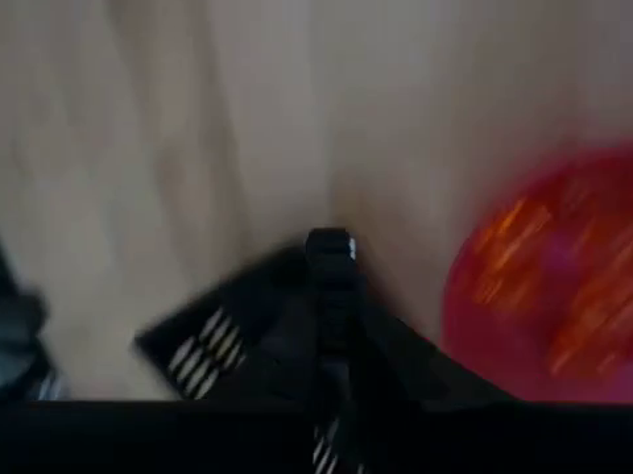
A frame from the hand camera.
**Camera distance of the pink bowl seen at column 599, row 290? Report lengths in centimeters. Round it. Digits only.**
17

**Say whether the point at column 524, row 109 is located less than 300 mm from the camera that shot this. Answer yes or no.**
yes

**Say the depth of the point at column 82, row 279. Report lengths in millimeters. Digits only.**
269

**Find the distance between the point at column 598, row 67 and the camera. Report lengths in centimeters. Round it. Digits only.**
15

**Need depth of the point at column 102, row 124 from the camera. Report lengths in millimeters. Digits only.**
215

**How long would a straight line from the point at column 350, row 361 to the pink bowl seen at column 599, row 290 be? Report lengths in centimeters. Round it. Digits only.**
12

